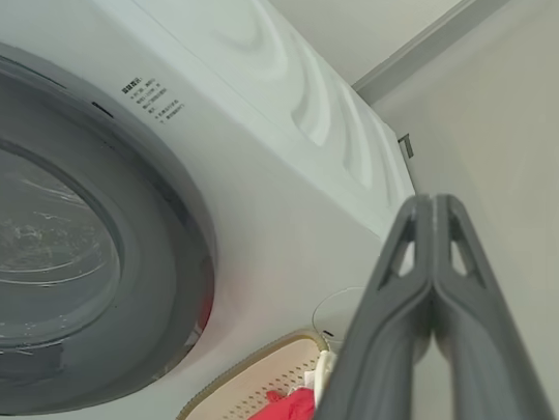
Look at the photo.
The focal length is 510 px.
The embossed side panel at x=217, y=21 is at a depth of 649 millimetres.
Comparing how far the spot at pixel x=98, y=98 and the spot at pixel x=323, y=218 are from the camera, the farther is the spot at pixel x=323, y=218.
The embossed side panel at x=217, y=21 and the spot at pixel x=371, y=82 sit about 586 millimetres from each other.
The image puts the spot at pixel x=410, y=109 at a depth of 1091 millimetres.
